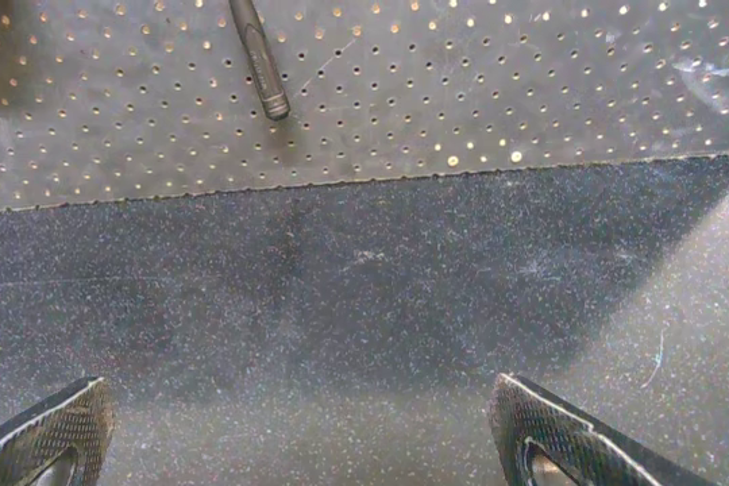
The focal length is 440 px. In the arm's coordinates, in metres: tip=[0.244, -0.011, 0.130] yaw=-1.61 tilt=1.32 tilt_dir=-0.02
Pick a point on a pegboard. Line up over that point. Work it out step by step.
Pegboard: at (53, 101)
Where the gripper would land: below the image
Gap right in the image ≈ -0.191 m
Gap up in the image ≈ 0.252 m
Image right, in the arm's axes = (cos(yaw), sin(yaw)) = (cos(-1.61), sin(-1.61)) = (-0.039, -0.999)
Image up, in the arm's axes = (-sin(yaw), cos(yaw)) = (0.999, -0.039)
Move = gap right × image right + gap up × image up = -0.191 × (-0.039, -0.999) + 0.252 × (0.999, -0.039) = (0.259, 0.181) m
Target = tip + move = (0.244, -0.011) + (0.259, 0.181) = (0.503, 0.170) m
Distance to move = √(0.259² + 0.181²) = 0.316 m
Lined up before moving (within 0.02 m)? 0.316 ≥ 0.02, so no
